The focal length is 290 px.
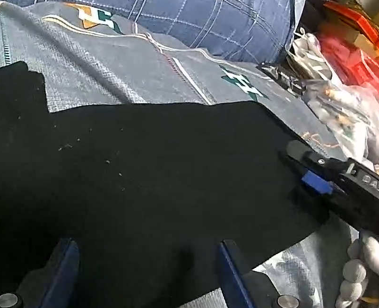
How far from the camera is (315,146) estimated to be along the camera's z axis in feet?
1.445

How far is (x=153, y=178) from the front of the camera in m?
0.185

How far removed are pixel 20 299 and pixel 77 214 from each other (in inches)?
2.85

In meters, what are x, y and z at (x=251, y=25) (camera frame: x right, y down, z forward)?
(0.150, -0.294, 0.616)

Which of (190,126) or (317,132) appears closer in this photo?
(190,126)

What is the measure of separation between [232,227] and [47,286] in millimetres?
145

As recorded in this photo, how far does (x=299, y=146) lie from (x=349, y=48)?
625mm

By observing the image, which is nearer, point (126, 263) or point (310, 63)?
point (126, 263)

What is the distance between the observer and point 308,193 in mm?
301

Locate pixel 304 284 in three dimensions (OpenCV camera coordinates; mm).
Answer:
(108, 114, 230)

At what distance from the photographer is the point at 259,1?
589mm

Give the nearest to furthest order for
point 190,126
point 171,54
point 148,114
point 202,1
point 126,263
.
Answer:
point 126,263, point 148,114, point 190,126, point 171,54, point 202,1

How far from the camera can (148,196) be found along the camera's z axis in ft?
0.567

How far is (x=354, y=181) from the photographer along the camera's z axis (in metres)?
0.217

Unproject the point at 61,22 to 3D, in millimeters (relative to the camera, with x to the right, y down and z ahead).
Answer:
(-144, -158, 294)

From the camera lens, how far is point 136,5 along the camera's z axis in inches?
16.68

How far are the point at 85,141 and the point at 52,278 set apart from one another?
0.103m

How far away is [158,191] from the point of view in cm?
18.0

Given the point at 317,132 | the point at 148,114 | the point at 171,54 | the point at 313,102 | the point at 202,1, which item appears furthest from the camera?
the point at 313,102

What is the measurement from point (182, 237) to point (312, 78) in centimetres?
68.8

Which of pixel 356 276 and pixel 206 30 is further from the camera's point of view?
pixel 206 30

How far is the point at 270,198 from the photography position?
0.818 feet
